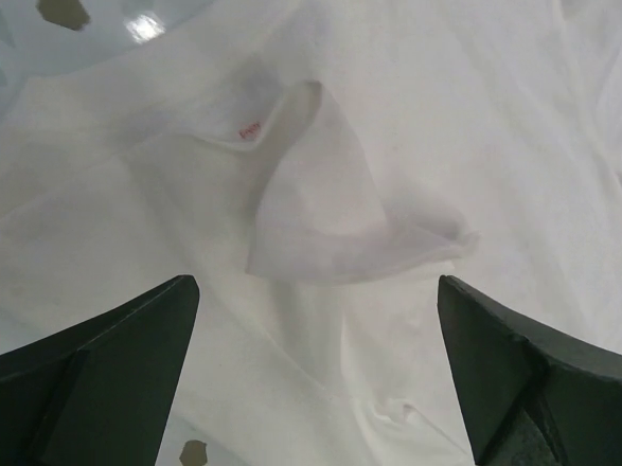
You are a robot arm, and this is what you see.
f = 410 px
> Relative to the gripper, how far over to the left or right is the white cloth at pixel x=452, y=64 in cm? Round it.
Right: 8 cm.
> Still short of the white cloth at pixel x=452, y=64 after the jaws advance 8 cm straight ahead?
Yes.
